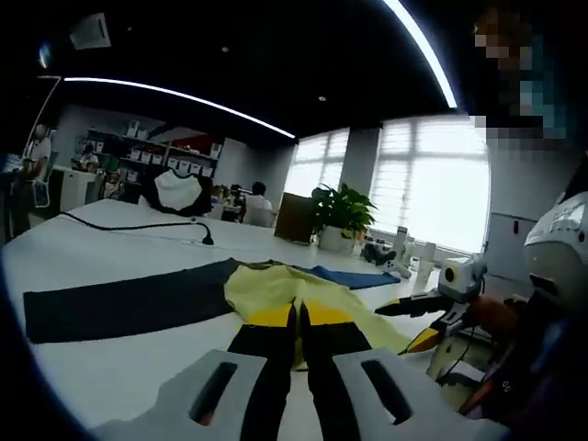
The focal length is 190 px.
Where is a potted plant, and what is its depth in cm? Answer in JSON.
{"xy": [342, 211], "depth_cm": 97.2}
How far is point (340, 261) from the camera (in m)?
0.798
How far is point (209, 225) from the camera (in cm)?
85.5
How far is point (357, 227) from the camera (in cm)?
100.2
